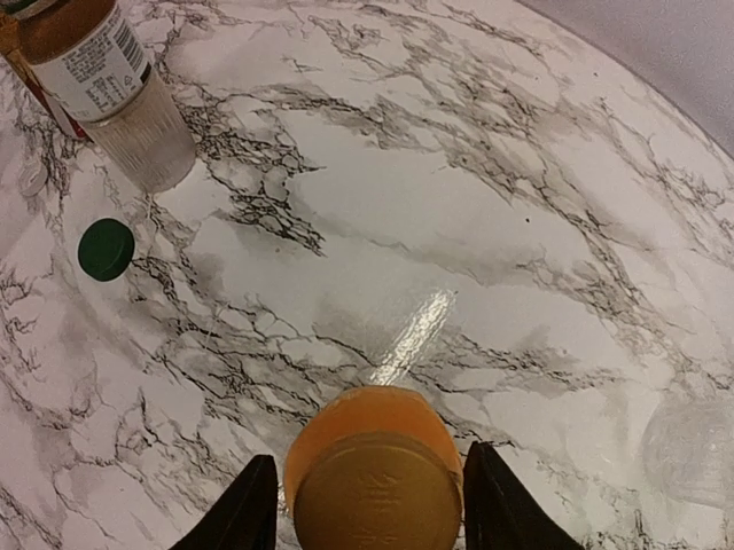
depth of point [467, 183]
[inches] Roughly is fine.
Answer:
9
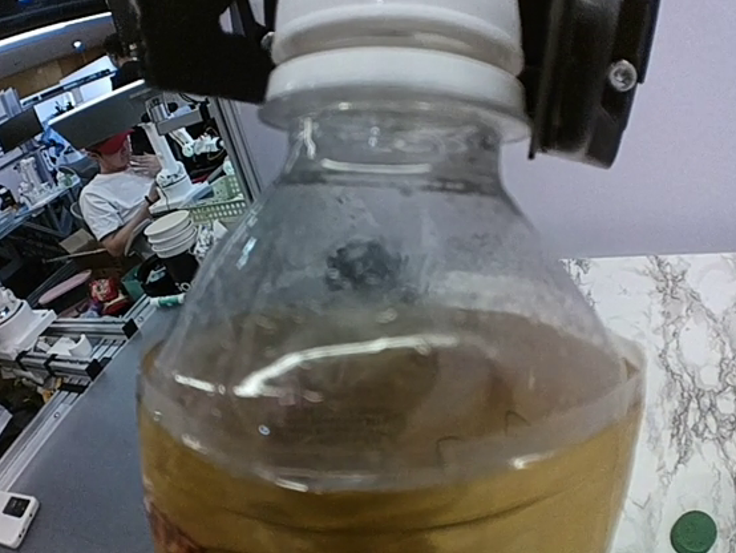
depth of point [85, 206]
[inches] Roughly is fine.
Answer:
64
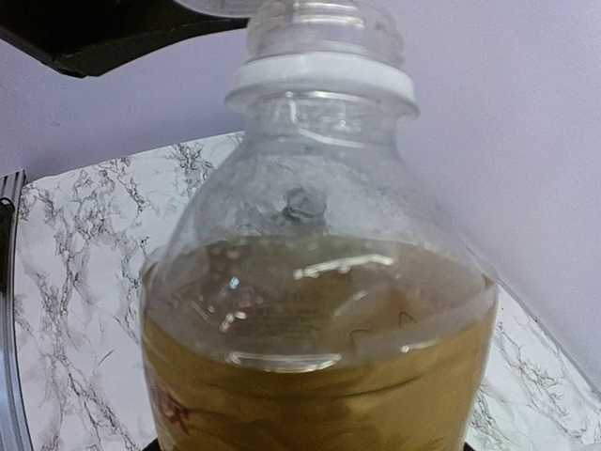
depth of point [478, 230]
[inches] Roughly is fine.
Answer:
21
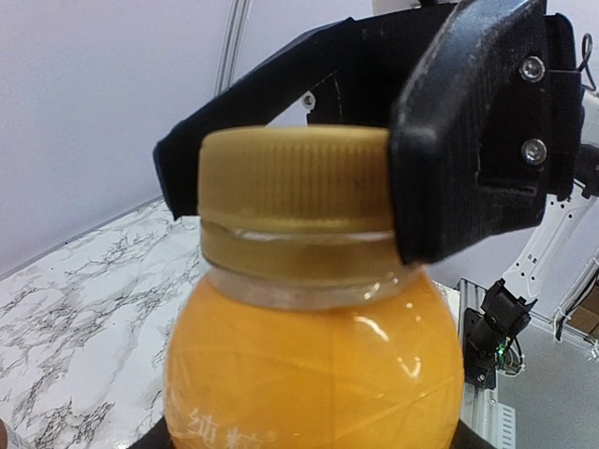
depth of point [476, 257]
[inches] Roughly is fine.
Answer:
26
